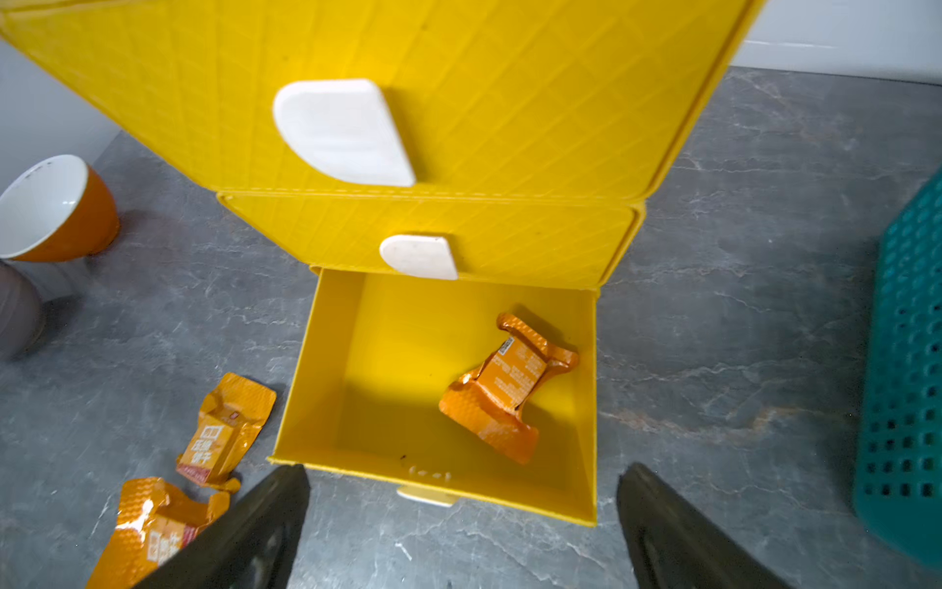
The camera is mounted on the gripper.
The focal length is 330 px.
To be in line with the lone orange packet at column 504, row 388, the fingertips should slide 0.028 m right.
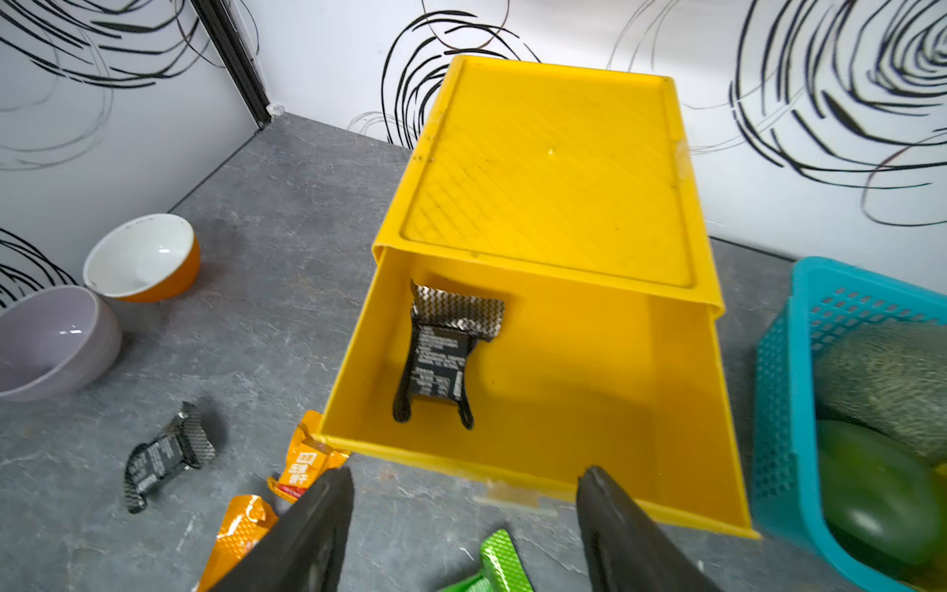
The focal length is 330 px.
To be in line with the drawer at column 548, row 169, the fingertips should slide 0.054 m right.
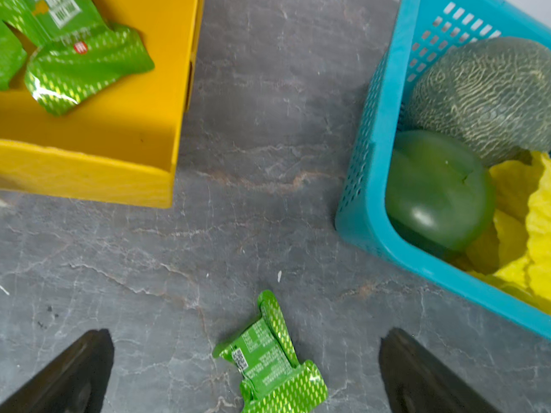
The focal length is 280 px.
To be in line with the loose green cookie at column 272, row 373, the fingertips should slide 0.019 m right.
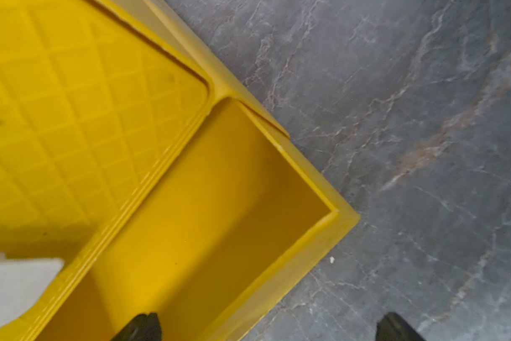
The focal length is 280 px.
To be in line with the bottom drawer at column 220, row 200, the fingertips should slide 0.031 m left.
